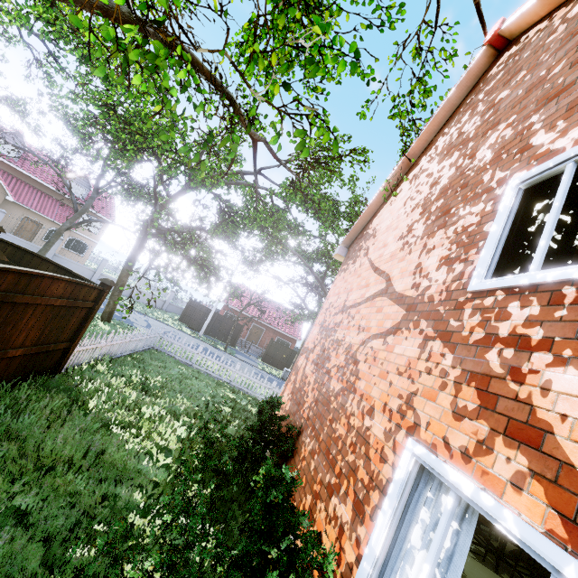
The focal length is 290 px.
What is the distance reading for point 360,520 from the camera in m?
2.93

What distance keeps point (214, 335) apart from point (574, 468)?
1146 inches

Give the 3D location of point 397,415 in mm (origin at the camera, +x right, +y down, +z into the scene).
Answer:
(1194, 1393, 3172)

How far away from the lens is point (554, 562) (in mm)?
1448

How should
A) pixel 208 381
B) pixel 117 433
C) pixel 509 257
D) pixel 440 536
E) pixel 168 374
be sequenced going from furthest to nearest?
pixel 208 381 → pixel 168 374 → pixel 117 433 → pixel 509 257 → pixel 440 536

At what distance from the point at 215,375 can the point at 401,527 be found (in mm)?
12316

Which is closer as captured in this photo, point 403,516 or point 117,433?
point 403,516

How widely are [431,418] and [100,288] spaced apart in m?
7.13

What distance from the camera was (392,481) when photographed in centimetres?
274

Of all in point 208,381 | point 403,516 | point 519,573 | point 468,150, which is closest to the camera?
point 403,516

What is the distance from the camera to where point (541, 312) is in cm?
218

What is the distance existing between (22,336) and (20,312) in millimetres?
615

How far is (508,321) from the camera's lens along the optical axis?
241cm

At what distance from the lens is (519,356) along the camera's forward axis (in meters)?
2.17

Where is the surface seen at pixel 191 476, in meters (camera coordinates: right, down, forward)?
(-1.14, 2.18, 3.37)

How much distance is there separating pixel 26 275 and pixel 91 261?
52.6 m

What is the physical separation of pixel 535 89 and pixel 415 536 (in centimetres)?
525

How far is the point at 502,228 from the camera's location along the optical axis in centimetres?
304

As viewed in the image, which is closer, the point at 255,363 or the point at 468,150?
the point at 468,150

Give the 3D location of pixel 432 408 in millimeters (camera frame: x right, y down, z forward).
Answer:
(1361, 1138, 2748)

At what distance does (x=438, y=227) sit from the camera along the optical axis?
4414 mm

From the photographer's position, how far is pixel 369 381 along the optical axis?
4.12 m

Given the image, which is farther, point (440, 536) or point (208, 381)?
point (208, 381)
